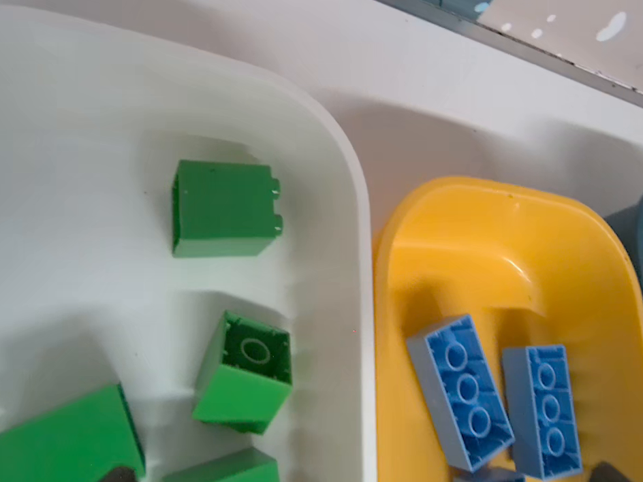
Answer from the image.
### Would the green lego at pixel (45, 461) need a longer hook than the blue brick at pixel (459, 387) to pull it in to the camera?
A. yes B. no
B.

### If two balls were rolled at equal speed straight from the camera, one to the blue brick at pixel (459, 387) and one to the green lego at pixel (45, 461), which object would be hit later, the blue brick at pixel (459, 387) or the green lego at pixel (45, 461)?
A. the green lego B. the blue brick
B.

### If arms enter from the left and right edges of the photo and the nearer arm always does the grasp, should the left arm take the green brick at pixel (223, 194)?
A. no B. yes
B.

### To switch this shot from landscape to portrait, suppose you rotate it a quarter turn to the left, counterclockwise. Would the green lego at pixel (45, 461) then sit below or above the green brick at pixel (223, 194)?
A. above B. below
B.

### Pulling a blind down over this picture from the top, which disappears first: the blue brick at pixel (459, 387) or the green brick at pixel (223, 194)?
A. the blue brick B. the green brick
B.

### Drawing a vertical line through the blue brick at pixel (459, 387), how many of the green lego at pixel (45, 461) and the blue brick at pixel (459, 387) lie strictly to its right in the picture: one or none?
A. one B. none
B.

